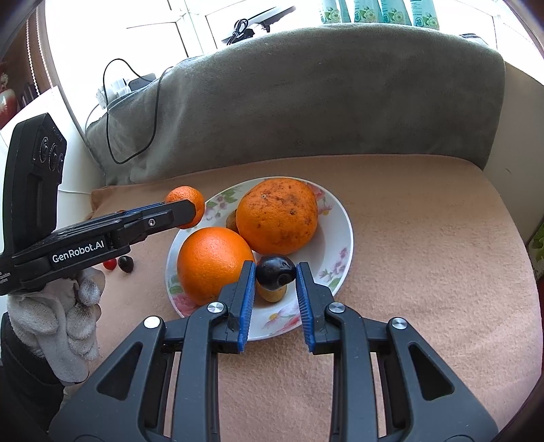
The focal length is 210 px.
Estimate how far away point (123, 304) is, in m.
0.198
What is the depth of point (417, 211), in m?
0.182
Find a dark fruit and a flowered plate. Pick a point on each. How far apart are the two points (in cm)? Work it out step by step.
Dark fruit: pixel (276, 270), depth ≈ 11.2 cm
Flowered plate: pixel (329, 251), depth ≈ 16.6 cm
Offset across the image ≈ 4.4 cm
Depth offset = 16.6 − 11.2 = 5.4 cm
Distance = √(offset across the image² + depth offset²) = √(4.4² + 5.4²) = 7.0 cm
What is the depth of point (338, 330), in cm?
6.7
